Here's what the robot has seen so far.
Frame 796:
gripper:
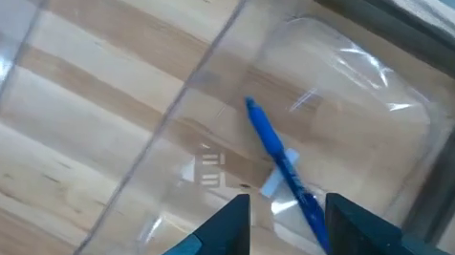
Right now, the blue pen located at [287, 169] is 4.5 inches from the gripper tips.
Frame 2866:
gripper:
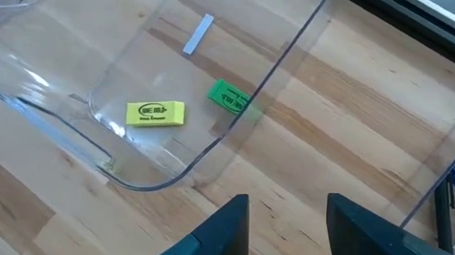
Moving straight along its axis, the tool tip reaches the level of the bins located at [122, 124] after 6.9 inches.
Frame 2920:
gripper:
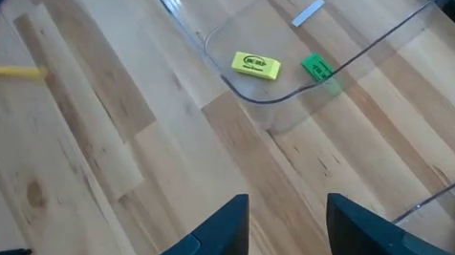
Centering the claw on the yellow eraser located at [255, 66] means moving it 0.7 inches left and 1.0 inches up.
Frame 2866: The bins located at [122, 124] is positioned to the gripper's left.
